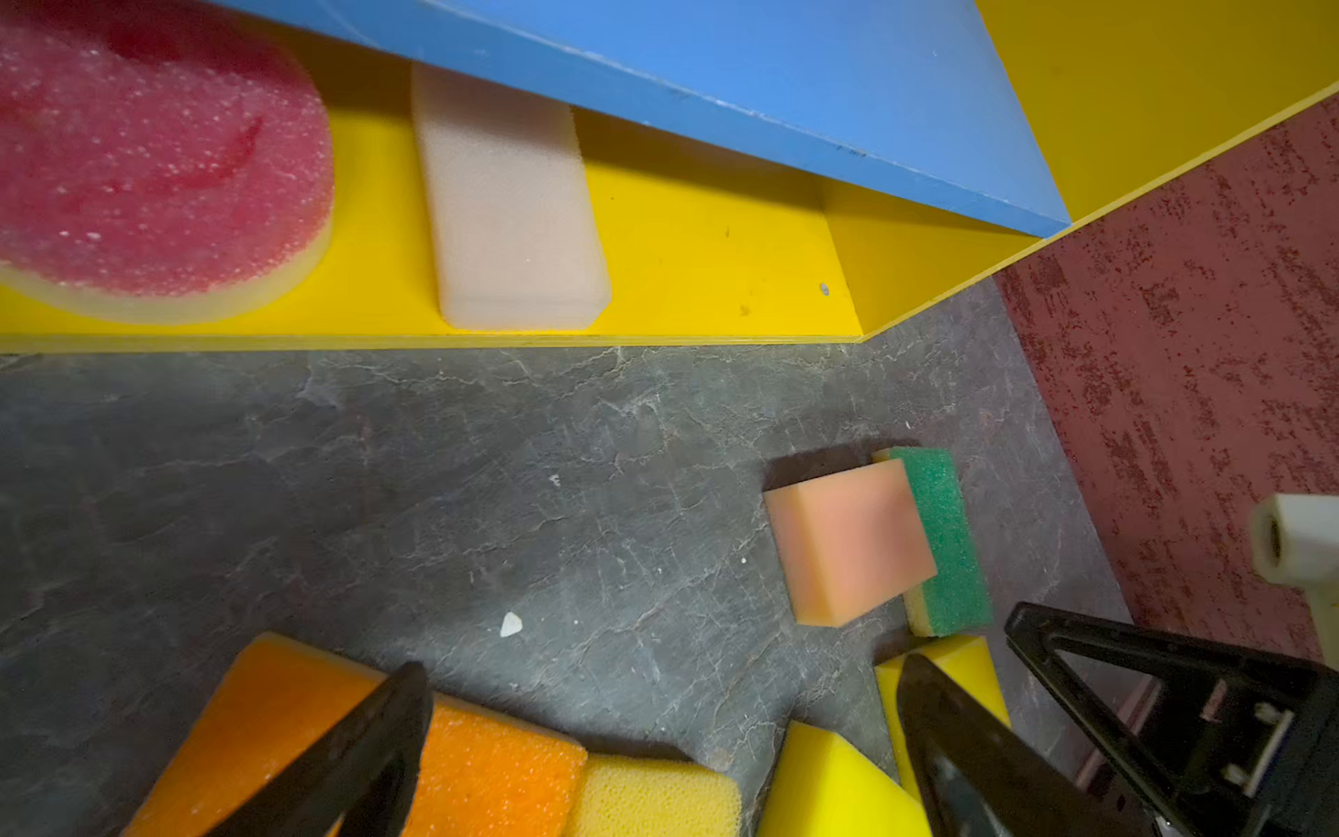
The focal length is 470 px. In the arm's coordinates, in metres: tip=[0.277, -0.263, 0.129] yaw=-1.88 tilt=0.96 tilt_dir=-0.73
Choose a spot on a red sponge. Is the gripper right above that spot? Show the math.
Red sponge: at (145, 167)
Going straight down, the gripper lands at: (511, 654)
Offset right in the image ≈ -0.128 m
Offset up in the image ≈ 0.124 m
Image right, in the arm's axes = (cos(yaw), sin(yaw)) = (cos(-1.88), sin(-1.88)) = (-0.304, -0.953)
Image up, in the arm's axes = (-sin(yaw), cos(yaw)) = (0.953, -0.304)
Move = offset right × image right + offset up × image up = -0.128 × (-0.304, -0.953) + 0.124 × (0.953, -0.304) = (0.157, 0.084) m
New position = tip + move = (0.277, -0.263) + (0.157, 0.084) = (0.434, -0.179) m
Distance to move = √(0.157² + 0.084²) = 0.178 m
Lined up (within 0.02 m)? 0.178 ≥ 0.02, so no
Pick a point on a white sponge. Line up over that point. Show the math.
White sponge: at (507, 210)
Going straight down, the gripper lands at: (511, 654)
Offset right in the image ≈ -0.030 m
Offset up in the image ≈ 0.164 m
Image right, in the arm's axes = (cos(yaw), sin(yaw)) = (cos(-1.88), sin(-1.88)) = (-0.304, -0.953)
Image up, in the arm's axes = (-sin(yaw), cos(yaw)) = (0.953, -0.304)
Move = offset right × image right + offset up × image up = -0.030 × (-0.304, -0.953) + 0.164 × (0.953, -0.304) = (0.165, -0.021) m
New position = tip + move = (0.277, -0.263) + (0.165, -0.021) = (0.442, -0.284) m
Distance to move = √(0.165² + (-0.021)²) = 0.166 m
Lined up already (within 0.02 m)? 0.166 ≥ 0.02, so no
